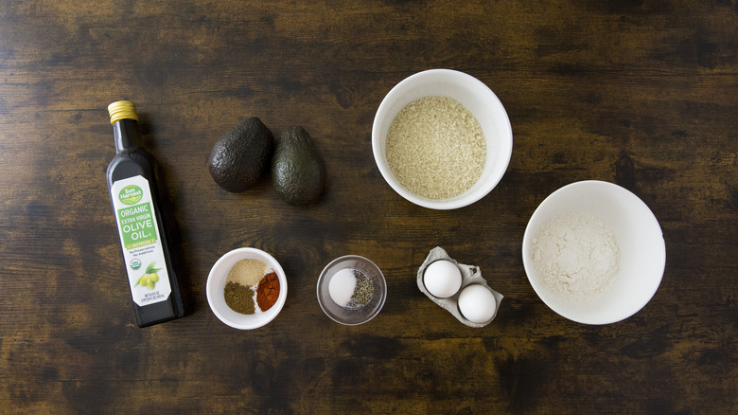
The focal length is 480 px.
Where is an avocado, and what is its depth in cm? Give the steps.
Pixel: (297, 168)
Edge pixels: (291, 127), (302, 204)
Span in pixels = √((302 - 291)² + (204 - 127)²) = 78 px
Actual span ≈ 8.8 cm
Distance = focal length · actual span / span in pixels = 480 · 8.8 / 78 = 54.2 cm
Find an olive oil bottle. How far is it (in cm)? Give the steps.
Pixel: (141, 222)
Edge pixels: (120, 100), (160, 322)
Span in pixels = √((160 - 120)² + (322 - 100)²) = 226 px
Actual span ≈ 25.9 cm
Distance = focal length · actual span / span in pixels = 480 · 25.9 / 226 = 55.0 cm
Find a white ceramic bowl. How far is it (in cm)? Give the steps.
Pixel: (626, 237)
Edge pixels: (583, 182), (626, 316)
Span in pixels = √((626 - 583)² + (316 - 182)²) = 141 px
Actual span ≈ 15.9 cm
Distance = focal length · actual span / span in pixels = 480 · 15.9 / 141 = 54.1 cm
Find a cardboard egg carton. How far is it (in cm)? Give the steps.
Pixel: (465, 280)
Edge pixels: (426, 260), (494, 317)
Span in pixels = √((494 - 426)² + (317 - 260)²) = 89 px
Actual span ≈ 10.3 cm
Distance = focal length · actual span / span in pixels = 480 · 10.3 / 89 = 55.6 cm
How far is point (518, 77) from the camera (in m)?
0.59
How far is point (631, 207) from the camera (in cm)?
53.9
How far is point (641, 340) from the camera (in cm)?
58.2
